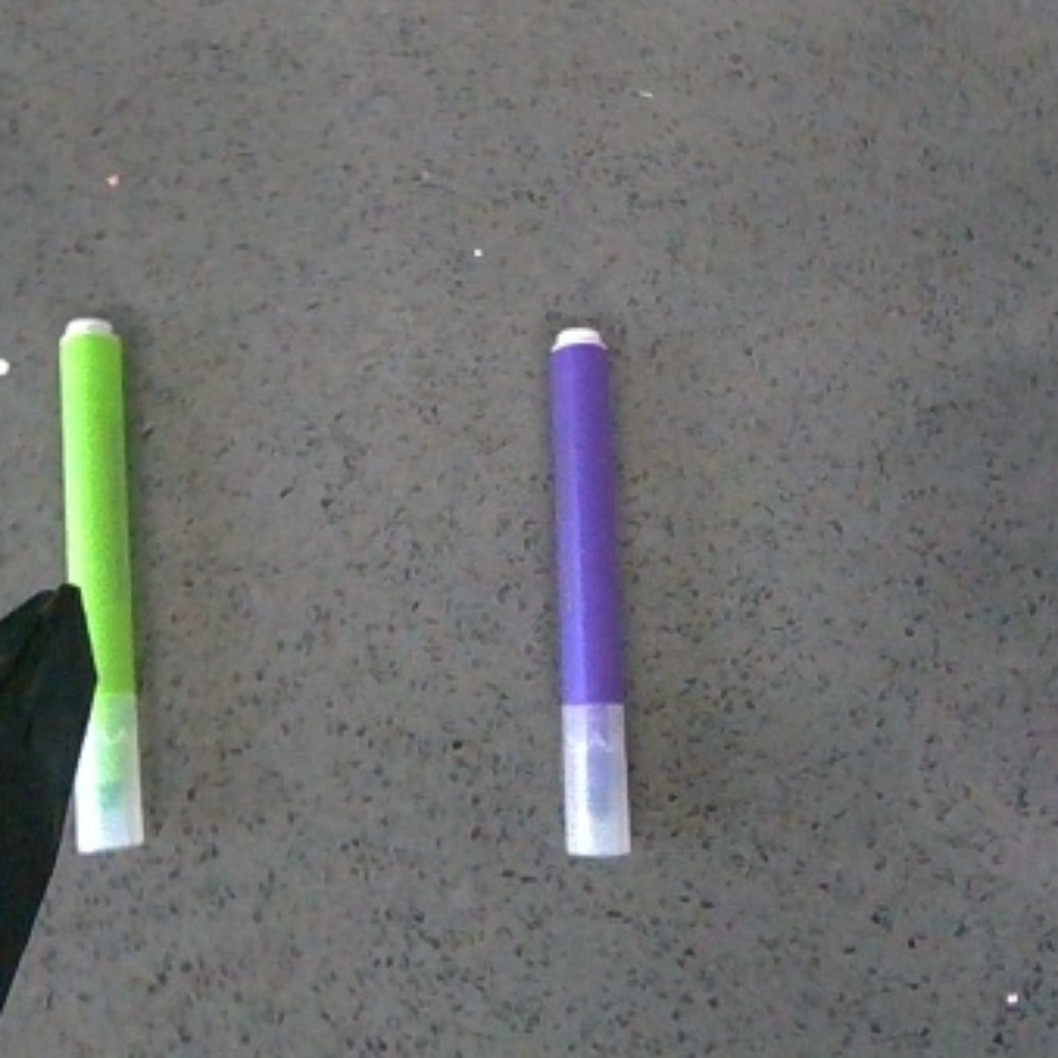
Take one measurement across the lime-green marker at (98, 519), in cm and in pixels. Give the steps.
Actual size: about 13.1 cm
Opposite edges: (91, 319), (110, 846)
Apparent size = sqrt((110 - 91)^2 + (846 - 319)^2) = 527 px
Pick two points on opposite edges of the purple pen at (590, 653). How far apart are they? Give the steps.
Actual size: about 13.1 cm
Opposite edges: (577, 328), (599, 855)
Apparent size = sqrt((599 - 577)^2 + (855 - 328)^2) = 527 px
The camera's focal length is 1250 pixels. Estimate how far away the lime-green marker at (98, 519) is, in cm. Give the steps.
Depth = focal length * actual size / apparent size = 1250 * 13.1 / 527 = 31.1 cm
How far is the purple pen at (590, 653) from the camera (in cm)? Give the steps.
Depth = focal length * actual size / apparent size = 1250 * 13.1 / 527 = 31.1 cm
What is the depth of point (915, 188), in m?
0.360
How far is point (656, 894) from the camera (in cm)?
30.1
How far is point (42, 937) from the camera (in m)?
0.293
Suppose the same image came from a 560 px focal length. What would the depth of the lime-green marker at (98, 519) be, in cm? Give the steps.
Depth = focal length * actual size / apparent size = 560 * 13.1 / 527 = 13.9 cm
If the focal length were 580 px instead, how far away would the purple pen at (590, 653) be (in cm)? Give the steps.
Depth = focal length * actual size / apparent size = 580 * 13.1 / 527 = 14.4 cm
